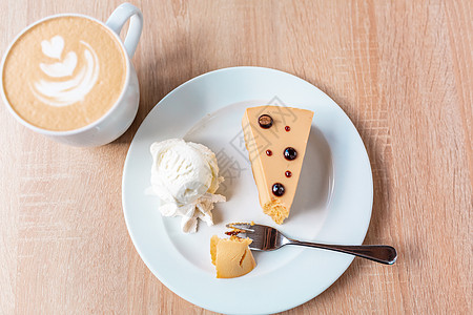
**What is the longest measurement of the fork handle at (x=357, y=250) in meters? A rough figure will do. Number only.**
0.09

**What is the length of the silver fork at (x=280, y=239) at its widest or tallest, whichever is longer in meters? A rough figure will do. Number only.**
0.14

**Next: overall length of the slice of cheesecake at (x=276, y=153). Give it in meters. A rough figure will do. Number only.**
0.10

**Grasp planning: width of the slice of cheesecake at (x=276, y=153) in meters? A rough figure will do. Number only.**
0.05

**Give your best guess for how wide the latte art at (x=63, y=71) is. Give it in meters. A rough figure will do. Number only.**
0.05

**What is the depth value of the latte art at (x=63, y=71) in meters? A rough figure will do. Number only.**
0.45

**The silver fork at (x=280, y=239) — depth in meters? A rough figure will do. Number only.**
0.49

